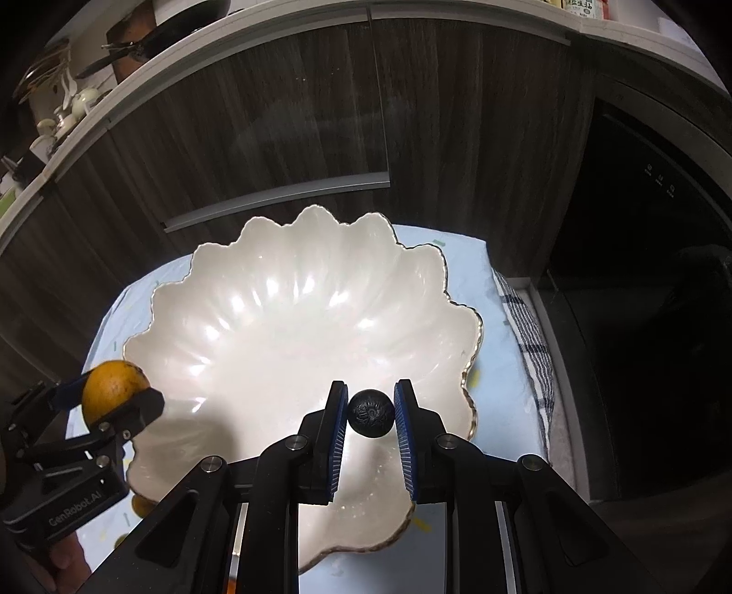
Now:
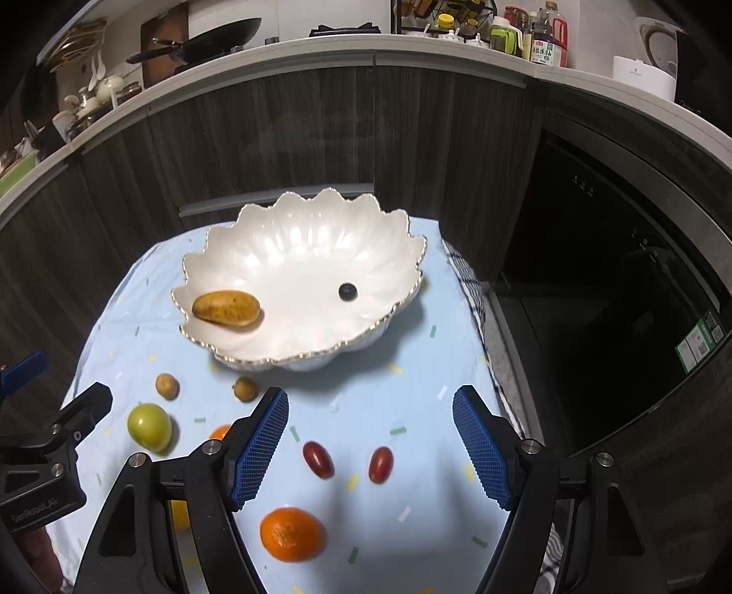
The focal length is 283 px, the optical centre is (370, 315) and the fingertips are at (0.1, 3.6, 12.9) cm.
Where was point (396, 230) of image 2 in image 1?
[422, 279]
